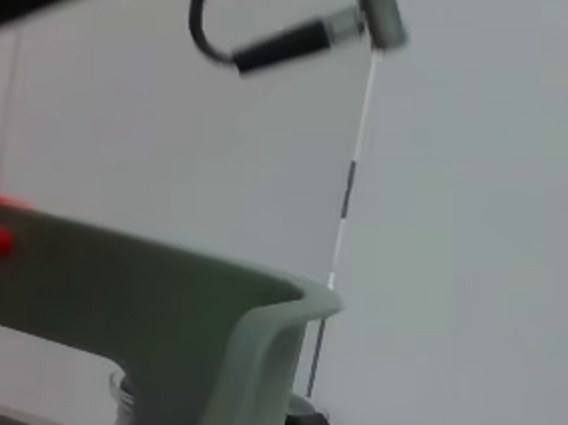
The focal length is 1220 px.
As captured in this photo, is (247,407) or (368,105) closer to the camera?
(247,407)

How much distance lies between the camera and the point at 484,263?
2.864 feet

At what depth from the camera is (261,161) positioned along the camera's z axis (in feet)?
2.932

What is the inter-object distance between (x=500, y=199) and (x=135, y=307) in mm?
548

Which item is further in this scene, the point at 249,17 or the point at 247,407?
the point at 249,17

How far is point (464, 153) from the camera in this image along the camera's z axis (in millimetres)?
877

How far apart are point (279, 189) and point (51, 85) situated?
10.73 inches

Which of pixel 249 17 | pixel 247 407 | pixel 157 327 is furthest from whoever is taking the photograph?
pixel 249 17

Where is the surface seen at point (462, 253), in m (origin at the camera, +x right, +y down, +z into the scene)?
(0.129, 0.030, 0.880)

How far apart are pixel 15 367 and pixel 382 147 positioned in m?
0.378

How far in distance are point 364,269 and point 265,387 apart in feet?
2.085

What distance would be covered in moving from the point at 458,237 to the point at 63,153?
31.6cm

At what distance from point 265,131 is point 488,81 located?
16.5 centimetres

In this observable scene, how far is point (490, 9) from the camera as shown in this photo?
86.7cm

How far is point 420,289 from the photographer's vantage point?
89.4 centimetres

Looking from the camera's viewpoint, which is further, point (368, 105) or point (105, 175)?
point (368, 105)

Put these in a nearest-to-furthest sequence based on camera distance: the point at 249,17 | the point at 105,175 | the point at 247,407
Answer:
the point at 247,407 < the point at 105,175 < the point at 249,17

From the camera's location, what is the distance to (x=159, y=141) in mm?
772

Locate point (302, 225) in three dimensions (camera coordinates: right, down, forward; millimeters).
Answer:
(13, 10, 915)

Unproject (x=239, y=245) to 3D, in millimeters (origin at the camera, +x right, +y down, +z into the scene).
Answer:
(-32, 24, 886)

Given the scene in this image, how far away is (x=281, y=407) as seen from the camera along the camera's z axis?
300 millimetres

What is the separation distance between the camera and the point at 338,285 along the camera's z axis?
0.921 meters

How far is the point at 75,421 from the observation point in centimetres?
66.8
